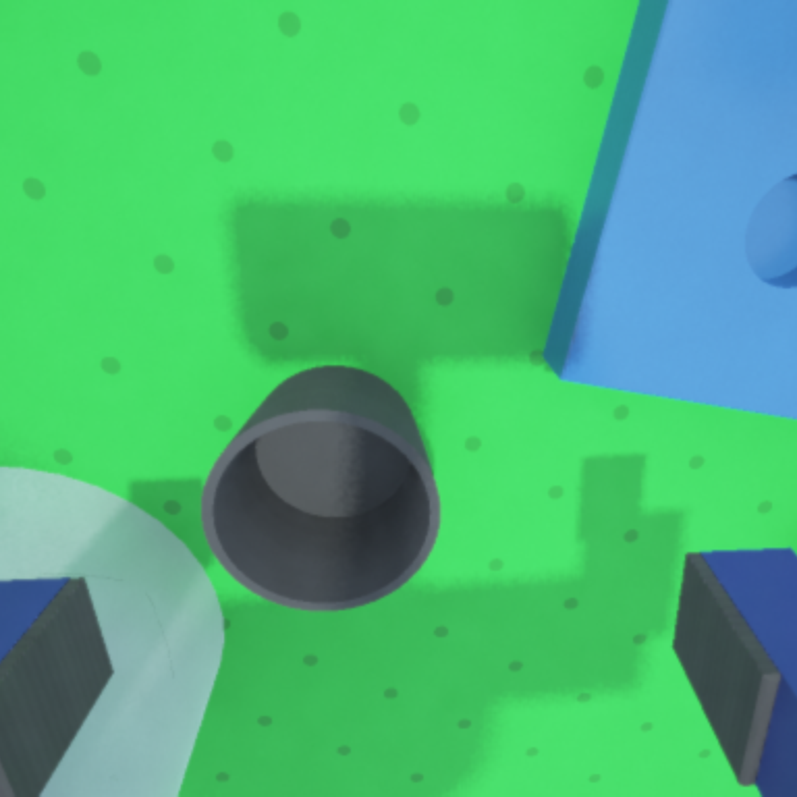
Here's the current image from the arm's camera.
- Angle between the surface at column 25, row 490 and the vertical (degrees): 0
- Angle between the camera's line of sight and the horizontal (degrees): 68
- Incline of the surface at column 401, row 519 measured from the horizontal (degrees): 84
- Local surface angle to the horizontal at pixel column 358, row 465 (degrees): 0
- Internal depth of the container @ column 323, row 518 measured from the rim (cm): 2.6
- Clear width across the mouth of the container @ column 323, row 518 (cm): 3.8
